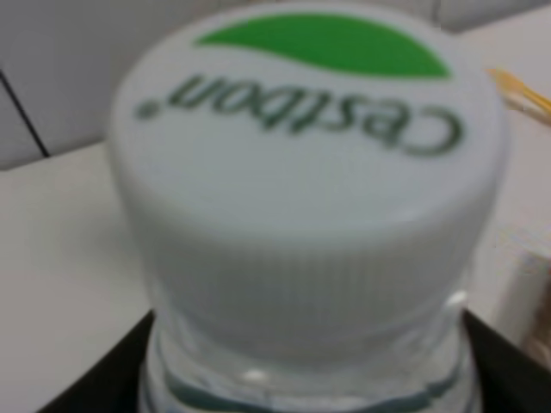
[request] how far away is the surface at column 50, row 74 from the surface at column 46, row 250
(Unit: m)
[reply] 0.131 metres or so.
[request] Judging by depth only, is the surface at column 46, row 250 nearer to the viewer than the surface at column 37, row 135? Answer yes or no.
[reply] yes
[request] Tell me how far into the scene the surface at column 82, row 165 sits, measured from the camera. (Unit: m)
[reply] The surface at column 82, row 165 sits about 0.407 metres away.
[request] Where along the depth axis is the surface at column 50, row 74, counting from the camera? (Unit: m)
[reply] It's about 0.383 metres away.
